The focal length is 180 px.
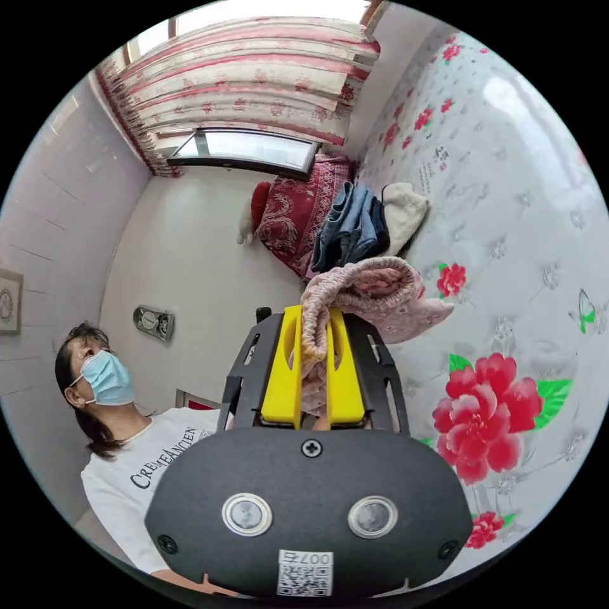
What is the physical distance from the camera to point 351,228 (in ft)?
1.62

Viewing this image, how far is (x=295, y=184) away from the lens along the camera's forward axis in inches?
49.31

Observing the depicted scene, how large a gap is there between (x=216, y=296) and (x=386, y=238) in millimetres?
1599

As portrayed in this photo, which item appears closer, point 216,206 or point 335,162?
point 335,162

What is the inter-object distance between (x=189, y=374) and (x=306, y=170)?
2.25 meters

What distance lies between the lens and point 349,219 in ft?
1.63

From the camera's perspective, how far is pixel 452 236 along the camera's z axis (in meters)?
0.31

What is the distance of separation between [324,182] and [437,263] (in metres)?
1.30

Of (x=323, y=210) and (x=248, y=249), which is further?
(x=248, y=249)

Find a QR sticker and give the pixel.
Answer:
(305, 573)

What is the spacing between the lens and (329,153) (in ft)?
4.01

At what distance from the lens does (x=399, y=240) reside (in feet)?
1.56

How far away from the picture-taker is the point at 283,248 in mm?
1498

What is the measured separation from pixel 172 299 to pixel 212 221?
93.0 centimetres

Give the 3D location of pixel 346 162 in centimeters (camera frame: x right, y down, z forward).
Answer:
(37.4, -128.2, 121.7)

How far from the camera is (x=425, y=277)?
390mm

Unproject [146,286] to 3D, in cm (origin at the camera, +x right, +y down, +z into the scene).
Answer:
(-179.1, -27.2, 156.1)
